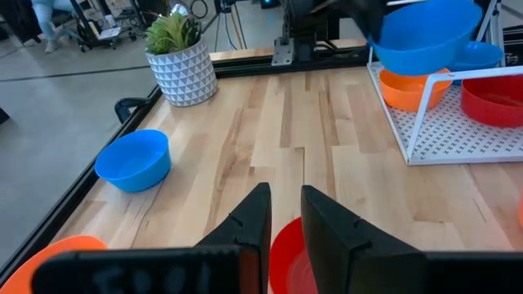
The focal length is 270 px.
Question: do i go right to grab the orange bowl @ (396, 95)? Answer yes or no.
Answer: yes

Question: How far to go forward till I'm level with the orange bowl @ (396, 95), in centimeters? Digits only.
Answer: 37.1

